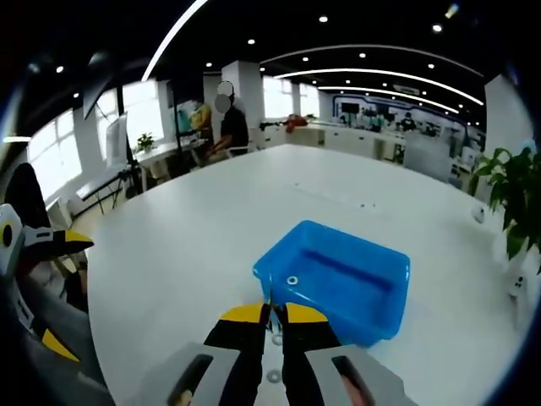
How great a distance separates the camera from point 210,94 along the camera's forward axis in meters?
3.60

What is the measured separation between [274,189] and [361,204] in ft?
0.77

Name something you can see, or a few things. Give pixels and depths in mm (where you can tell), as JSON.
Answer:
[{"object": "potted plant", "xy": [516, 204]}, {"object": "person", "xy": [228, 128], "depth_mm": 1852}]

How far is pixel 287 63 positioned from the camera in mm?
3387

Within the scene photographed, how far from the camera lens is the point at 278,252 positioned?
222 millimetres

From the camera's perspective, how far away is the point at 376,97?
4.02 meters

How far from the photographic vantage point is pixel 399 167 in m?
0.69

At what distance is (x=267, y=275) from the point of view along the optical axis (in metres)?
0.19

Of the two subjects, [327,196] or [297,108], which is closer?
[327,196]

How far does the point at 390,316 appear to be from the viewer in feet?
0.43

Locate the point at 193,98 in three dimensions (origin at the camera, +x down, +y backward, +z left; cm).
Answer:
(-109.6, -128.4, 74.3)

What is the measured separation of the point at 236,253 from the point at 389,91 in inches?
260.30

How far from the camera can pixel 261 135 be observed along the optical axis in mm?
3305

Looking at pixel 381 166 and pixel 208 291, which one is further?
pixel 381 166

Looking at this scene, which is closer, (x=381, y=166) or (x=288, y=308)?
(x=288, y=308)

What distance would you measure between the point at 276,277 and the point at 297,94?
21.010 feet

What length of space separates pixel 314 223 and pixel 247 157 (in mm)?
683

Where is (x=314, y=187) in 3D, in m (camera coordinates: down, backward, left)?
(-0.081, -0.494, -0.120)
